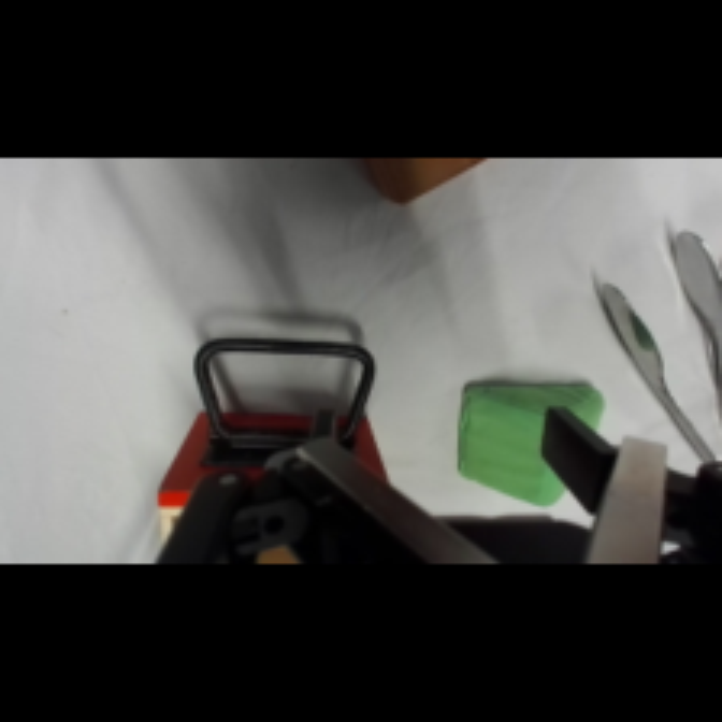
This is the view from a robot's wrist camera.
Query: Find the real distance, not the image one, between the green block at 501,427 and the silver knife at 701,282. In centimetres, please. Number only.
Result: 16.7
